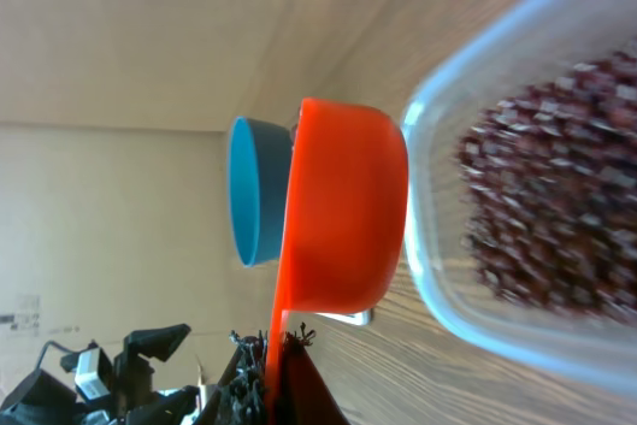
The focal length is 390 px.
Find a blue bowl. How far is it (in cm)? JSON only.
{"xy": [261, 142], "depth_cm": 37.3}
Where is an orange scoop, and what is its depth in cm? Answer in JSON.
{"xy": [330, 247], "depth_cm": 8.9}
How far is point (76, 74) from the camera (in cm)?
76.5
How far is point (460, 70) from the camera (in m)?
0.15
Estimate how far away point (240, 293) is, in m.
1.06
